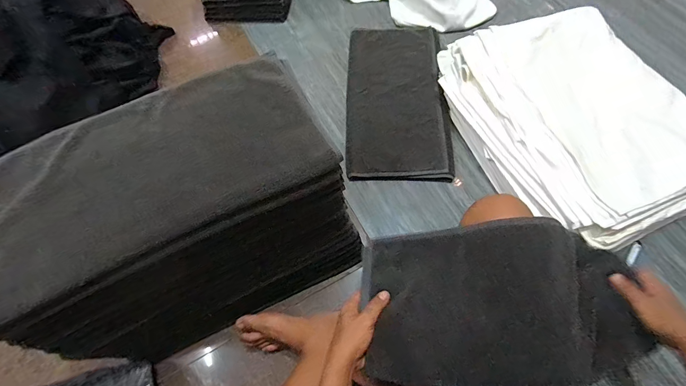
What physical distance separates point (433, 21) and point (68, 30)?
3.187 feet

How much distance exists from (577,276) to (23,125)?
125.4 centimetres

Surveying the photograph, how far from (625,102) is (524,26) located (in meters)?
0.300

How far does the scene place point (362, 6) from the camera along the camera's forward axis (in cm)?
113.2

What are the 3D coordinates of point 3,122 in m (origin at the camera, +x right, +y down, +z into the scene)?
(-0.818, -0.170, 0.859)

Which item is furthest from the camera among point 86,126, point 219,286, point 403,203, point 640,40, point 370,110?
point 640,40

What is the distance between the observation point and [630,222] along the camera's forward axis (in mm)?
650

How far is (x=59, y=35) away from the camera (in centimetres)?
86.6

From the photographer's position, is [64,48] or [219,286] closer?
[219,286]

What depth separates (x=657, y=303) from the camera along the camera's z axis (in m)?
0.501

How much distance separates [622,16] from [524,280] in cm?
103.4

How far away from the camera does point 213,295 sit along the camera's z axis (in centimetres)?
66.2

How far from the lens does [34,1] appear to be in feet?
2.805

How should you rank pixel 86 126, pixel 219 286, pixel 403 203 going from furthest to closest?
pixel 403 203 → pixel 219 286 → pixel 86 126

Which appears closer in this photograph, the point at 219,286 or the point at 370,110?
the point at 219,286

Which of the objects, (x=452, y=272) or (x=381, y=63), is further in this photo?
(x=381, y=63)

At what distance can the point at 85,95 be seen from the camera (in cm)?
89.8

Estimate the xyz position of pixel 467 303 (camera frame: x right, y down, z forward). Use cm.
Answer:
(20.4, 18.0, 55.0)

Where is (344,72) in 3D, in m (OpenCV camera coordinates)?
(0.007, -0.345, 0.989)

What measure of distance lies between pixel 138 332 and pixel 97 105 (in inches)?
24.39

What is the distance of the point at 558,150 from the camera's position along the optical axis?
2.320 feet

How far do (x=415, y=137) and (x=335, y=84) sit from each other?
279 mm

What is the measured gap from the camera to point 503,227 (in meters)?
0.571
